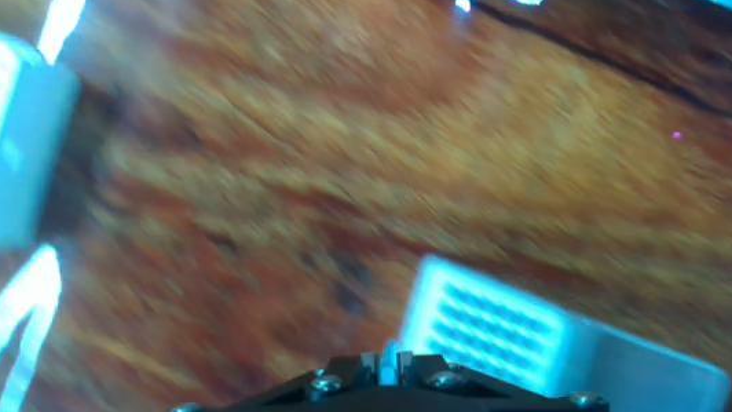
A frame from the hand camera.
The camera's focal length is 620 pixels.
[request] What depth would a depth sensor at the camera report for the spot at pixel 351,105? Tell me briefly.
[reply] 41.1 centimeters or so.
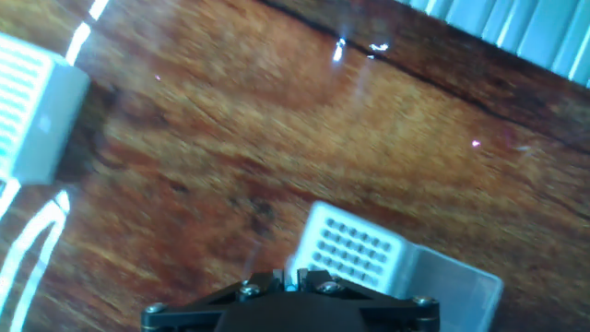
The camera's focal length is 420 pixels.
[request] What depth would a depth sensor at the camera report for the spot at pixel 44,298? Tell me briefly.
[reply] 41.3 centimeters or so.
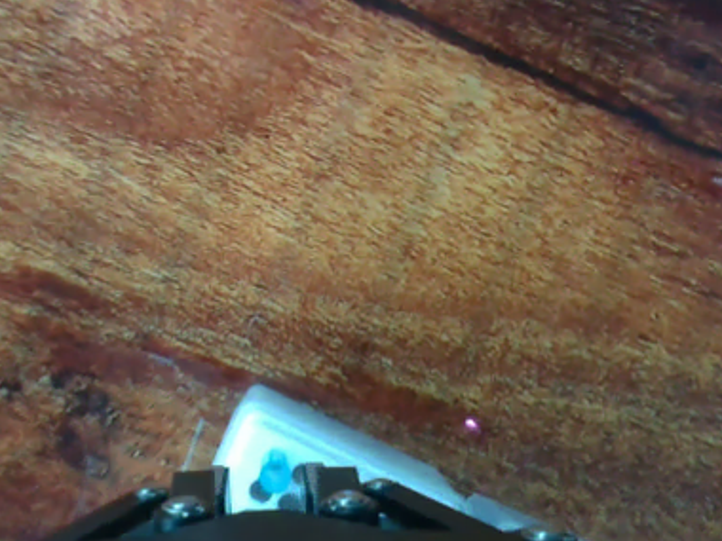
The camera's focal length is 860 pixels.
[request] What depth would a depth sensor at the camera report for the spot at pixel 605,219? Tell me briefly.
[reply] 35.0 centimeters or so.
